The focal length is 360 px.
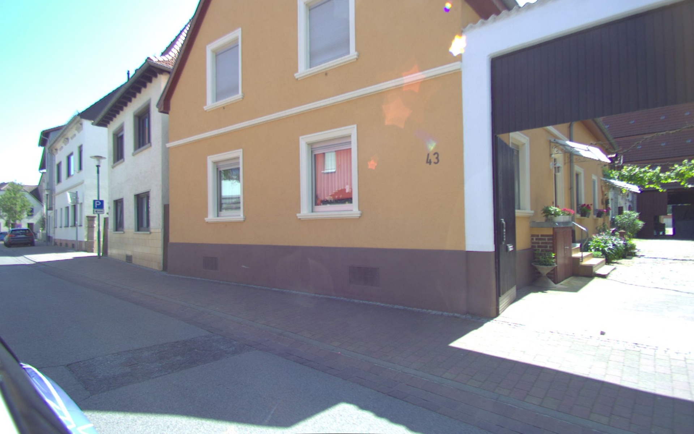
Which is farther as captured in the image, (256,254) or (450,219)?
(256,254)

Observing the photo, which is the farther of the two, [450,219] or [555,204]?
[555,204]

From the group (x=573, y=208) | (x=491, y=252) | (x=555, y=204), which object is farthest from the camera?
(x=573, y=208)

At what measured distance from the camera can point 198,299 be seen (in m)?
9.97

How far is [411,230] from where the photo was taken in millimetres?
6355

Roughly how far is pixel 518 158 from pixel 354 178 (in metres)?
3.17

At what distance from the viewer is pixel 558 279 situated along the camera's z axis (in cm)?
802

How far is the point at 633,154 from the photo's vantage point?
35.7 meters

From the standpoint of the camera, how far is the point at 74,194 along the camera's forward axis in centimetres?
2495

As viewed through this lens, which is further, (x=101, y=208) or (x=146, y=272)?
(x=101, y=208)

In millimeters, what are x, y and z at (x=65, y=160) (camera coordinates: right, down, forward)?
(-21413, -4207, 27971)

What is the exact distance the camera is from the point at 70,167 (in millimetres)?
26470

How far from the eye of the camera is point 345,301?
7036 millimetres

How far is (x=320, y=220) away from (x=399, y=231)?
7.60ft

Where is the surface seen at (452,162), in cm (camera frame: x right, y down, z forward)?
(183, -85, 596)

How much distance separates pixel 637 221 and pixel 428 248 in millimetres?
36815

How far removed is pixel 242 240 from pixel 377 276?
3979 millimetres

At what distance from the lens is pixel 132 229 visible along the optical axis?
559 inches

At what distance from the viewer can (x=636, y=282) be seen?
13867 mm

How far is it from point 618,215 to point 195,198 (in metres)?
23.2

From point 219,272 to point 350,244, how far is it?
4289 mm

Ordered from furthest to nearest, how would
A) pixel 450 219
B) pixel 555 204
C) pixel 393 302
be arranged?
pixel 555 204
pixel 393 302
pixel 450 219

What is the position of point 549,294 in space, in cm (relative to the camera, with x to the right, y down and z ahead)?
(443, 163, 769)
